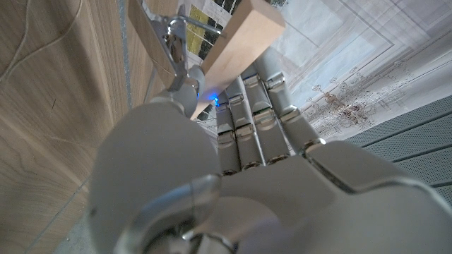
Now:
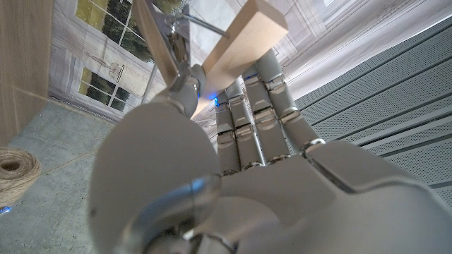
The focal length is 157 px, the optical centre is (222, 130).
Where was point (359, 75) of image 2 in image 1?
out of view
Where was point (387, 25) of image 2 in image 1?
out of view
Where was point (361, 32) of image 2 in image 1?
out of view
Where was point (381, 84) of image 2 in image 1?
out of view
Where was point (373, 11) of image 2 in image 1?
out of view
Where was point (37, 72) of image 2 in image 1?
[155, 92]
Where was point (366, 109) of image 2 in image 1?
out of view
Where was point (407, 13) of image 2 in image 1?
out of view
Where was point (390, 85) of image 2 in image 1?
out of view
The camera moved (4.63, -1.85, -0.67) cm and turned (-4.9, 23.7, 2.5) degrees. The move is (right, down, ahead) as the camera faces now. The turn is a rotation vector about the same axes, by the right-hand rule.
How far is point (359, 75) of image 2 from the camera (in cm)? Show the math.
Same point in image 1: out of view, so can't triangulate
Depth ≈ 124.7 cm
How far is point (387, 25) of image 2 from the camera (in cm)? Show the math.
Same point in image 1: out of view, so can't triangulate
Depth ≈ 47.0 cm
